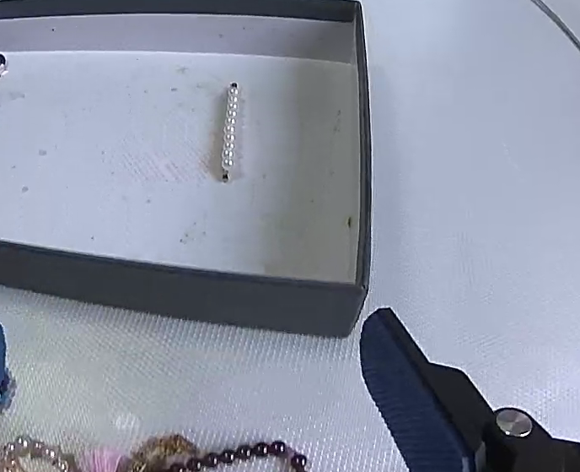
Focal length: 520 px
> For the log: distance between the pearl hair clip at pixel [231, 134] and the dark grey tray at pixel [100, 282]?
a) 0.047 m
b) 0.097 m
b
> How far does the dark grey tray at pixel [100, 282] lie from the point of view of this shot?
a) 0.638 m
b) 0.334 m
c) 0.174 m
c
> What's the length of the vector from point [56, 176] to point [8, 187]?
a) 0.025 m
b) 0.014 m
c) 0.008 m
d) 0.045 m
a
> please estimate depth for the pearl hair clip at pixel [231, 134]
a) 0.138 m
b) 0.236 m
b
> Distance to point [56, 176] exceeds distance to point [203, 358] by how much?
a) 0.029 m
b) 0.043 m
b
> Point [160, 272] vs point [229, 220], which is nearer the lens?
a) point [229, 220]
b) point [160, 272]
b
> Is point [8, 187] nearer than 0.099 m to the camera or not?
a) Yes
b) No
b
